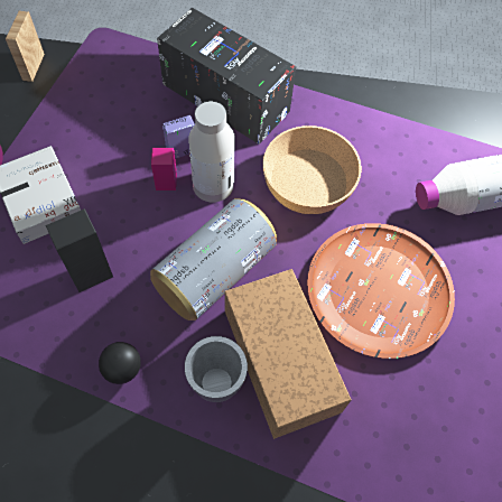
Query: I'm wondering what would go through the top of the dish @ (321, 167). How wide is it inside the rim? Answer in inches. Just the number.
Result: 4
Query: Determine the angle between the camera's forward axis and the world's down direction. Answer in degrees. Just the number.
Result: 27
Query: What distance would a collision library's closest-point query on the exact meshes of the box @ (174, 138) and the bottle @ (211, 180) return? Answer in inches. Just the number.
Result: 1
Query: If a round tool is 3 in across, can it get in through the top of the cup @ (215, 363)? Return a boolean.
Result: False
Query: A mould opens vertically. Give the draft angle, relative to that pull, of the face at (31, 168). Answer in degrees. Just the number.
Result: 90
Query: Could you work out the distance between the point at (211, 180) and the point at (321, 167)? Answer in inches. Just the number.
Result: 6
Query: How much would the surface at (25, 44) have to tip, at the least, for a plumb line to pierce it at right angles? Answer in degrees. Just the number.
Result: 90
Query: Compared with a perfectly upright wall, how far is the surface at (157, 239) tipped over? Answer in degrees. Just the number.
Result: 90
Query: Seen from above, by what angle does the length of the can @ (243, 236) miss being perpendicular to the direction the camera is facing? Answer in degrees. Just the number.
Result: 46
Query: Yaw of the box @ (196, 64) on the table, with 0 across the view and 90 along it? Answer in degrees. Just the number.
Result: 37
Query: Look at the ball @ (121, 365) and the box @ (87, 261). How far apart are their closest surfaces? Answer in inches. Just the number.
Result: 3
